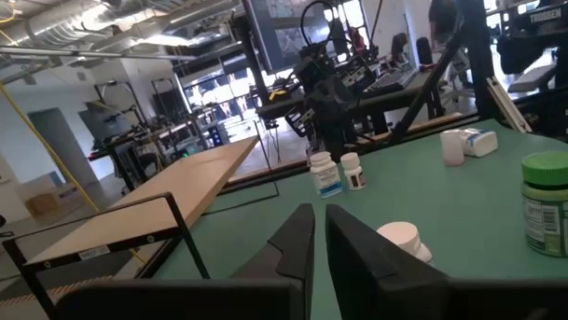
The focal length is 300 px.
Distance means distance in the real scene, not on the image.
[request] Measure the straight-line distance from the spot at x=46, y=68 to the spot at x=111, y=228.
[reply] 476 centimeters.
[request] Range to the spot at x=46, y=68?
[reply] 396 centimeters.
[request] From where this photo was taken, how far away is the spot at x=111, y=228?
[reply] 37 centimeters.
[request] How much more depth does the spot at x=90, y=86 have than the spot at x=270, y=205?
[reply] 351 centimeters.
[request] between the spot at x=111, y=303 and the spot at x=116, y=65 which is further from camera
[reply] The spot at x=116, y=65.
